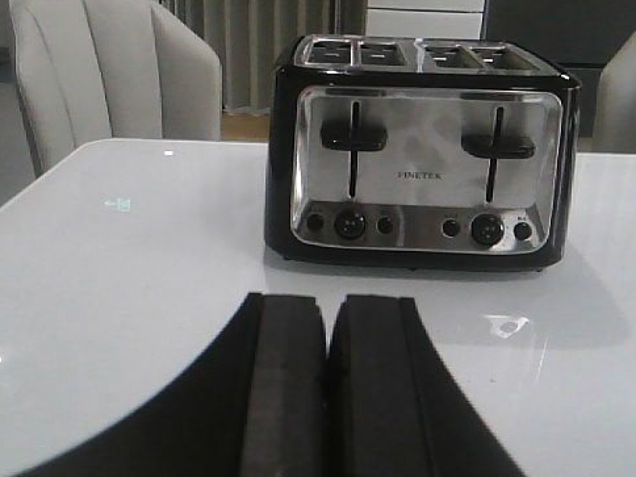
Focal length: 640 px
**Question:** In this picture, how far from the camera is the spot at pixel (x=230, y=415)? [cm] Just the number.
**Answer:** 8.2

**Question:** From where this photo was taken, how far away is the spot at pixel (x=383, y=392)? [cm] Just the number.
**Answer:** 8.9

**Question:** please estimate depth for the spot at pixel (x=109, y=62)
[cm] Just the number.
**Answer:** 153.9

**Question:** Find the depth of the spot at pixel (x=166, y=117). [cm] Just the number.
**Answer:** 170.7

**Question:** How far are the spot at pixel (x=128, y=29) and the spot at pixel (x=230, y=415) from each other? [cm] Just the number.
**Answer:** 162.9

